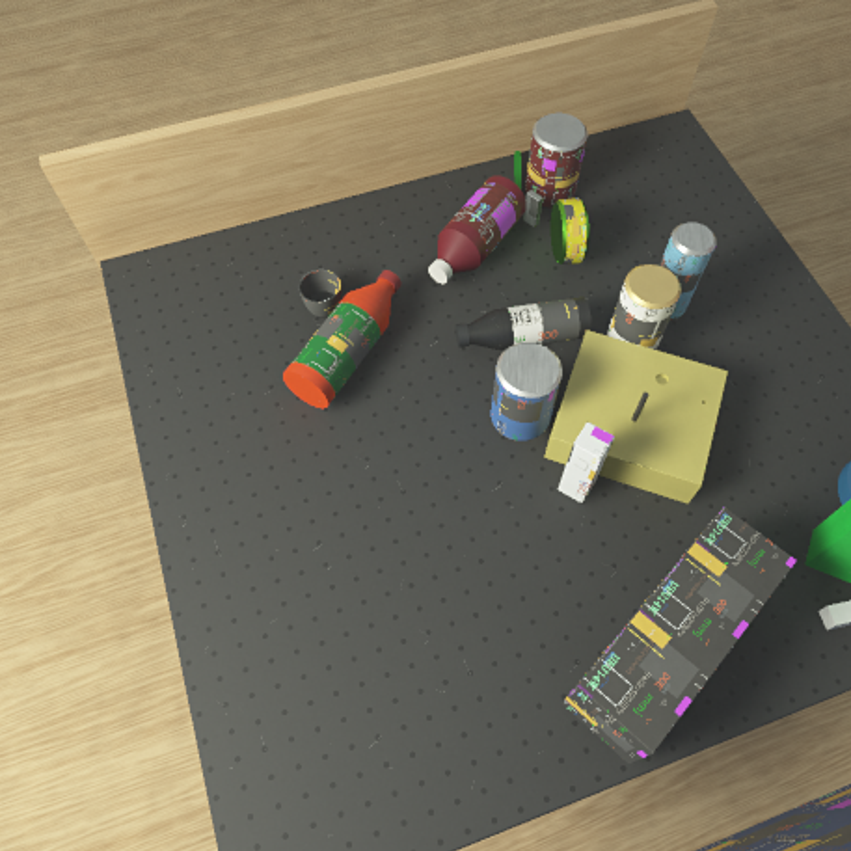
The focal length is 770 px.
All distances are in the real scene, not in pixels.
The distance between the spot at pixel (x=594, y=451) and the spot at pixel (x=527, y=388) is 0.105 metres.
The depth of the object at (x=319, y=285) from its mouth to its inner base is 0.037 metres.
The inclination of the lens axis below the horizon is 61 degrees.
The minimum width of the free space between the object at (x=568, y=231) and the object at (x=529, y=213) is 0.020 metres.
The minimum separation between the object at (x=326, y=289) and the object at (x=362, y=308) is 0.011 metres.
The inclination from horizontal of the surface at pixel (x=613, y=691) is 0 degrees.
